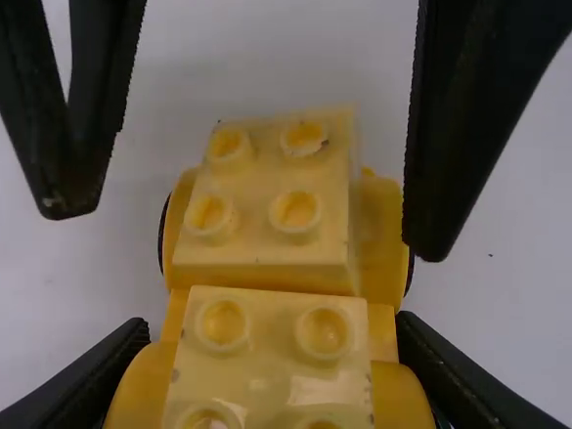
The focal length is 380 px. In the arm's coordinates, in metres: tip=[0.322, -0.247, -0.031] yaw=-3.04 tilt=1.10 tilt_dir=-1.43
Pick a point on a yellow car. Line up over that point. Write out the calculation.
Yellow car: pixel (269, 352)
Going straight down, the gripper lands at: (269, 336)
Offset right in the image ~ 0.003 m
Offset up in the image ~ -0.012 m
Image right, in the arm's axes = (cos(yaw), sin(yaw)) = (cos(-3.04), sin(-3.04)) = (-0.995, -0.101)
Image up, in the arm's axes = (-sin(yaw), cos(yaw)) = (0.101, -0.995)
Move = offset right * image right + offset up * image up = 0.003 * (-0.995, -0.101) + (-0.012) * (0.101, -0.995) = (-0.004, 0.012) m
Target = tip + move = (0.322, -0.247) + (-0.004, 0.012) = (0.318, -0.235) m
Distance to move = sqrt((-0.004)**2 + 0.012**2) = 0.013 m
Lined up to begin with (within 0.02 m)? 0.013 < 0.02, so yes
